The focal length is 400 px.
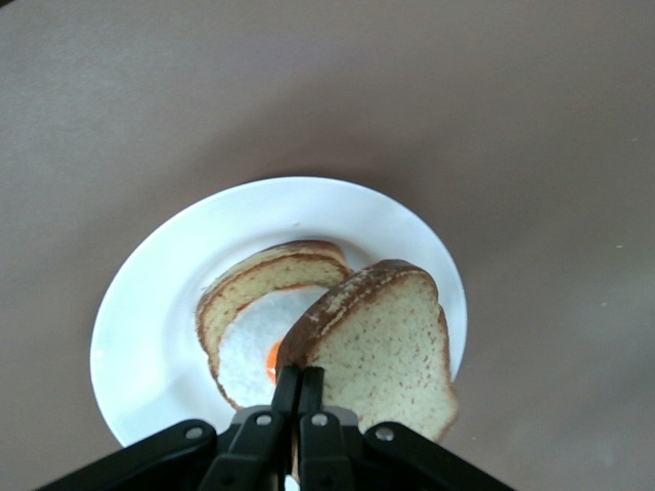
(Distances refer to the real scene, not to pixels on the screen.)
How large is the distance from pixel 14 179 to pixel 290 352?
0.176 metres

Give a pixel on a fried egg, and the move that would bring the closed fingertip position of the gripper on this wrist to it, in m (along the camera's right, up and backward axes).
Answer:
(249, 343), offset (-0.035, 0.006, -0.060)

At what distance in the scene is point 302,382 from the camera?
14.5cm

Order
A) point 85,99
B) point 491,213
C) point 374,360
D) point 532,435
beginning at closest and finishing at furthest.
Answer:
point 374,360 < point 85,99 < point 491,213 < point 532,435

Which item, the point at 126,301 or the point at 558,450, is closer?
the point at 126,301

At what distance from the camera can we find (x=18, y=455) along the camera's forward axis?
10.04 inches

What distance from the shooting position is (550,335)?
0.328 metres

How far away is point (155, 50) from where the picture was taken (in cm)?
20.3

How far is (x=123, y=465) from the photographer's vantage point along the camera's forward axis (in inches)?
3.79

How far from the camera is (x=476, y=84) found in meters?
0.246

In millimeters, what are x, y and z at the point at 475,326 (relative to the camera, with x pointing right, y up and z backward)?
(113, -62, -308)

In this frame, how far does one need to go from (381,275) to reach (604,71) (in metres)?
0.224

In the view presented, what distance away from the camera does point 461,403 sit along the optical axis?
329mm

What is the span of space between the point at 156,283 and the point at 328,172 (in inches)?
4.65

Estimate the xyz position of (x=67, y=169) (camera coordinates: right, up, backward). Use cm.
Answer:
(-14.1, 4.2, -21.1)

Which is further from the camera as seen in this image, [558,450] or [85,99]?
[558,450]

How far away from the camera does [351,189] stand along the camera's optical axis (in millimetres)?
215

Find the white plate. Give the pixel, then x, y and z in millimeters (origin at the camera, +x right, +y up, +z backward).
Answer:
[154,327], at (-101, -46, -225)

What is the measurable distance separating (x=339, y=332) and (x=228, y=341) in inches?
3.42
